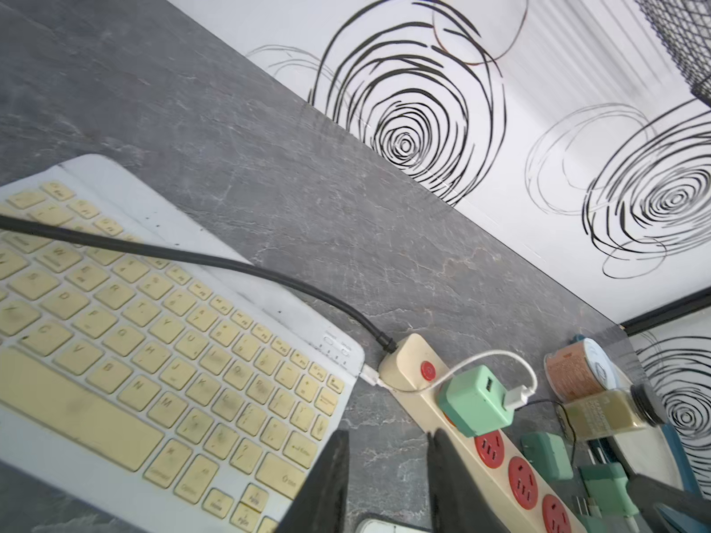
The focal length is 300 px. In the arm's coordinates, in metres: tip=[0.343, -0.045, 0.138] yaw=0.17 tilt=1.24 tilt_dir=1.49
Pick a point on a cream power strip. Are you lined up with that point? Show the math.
Cream power strip: pixel (524, 502)
Spot straight below the gripper: (263, 482)
Error right in the picture ≈ 0.213 m
Error up in the picture ≈ -0.004 m
Picture right, in the arm's axes = (cos(yaw), sin(yaw)) = (cos(0.17), sin(0.17)) = (0.986, 0.169)
Picture up, in the arm's axes = (-sin(yaw), cos(yaw)) = (-0.169, 0.986)
Move = error right × picture right + error up × picture up = 0.213 × (0.986, 0.169) + (-0.004) × (-0.169, 0.986) = (0.211, 0.032) m
New position = tip + move = (0.343, -0.045) + (0.211, 0.032) = (0.554, -0.013) m
Distance to move = √(0.211² + 0.032²) = 0.213 m
Lined up (within 0.02 m)? 0.213 ≥ 0.02, so no
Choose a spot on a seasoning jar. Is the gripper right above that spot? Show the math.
Seasoning jar: pixel (607, 413)
Spot straight below the gripper: (263, 482)
Error right in the picture ≈ 0.367 m
Error up in the picture ≈ 0.078 m
Picture right, in the arm's axes = (cos(yaw), sin(yaw)) = (cos(0.17), sin(0.17)) = (0.986, 0.169)
Picture up, in the arm's axes = (-sin(yaw), cos(yaw)) = (-0.169, 0.986)
Move = error right × picture right + error up × picture up = 0.367 × (0.986, 0.169) + 0.078 × (-0.169, 0.986) = (0.349, 0.139) m
New position = tip + move = (0.343, -0.045) + (0.349, 0.139) = (0.692, 0.094) m
Distance to move = √(0.349² + 0.139²) = 0.376 m
Lined up (within 0.02 m)? 0.376 ≥ 0.02, so no
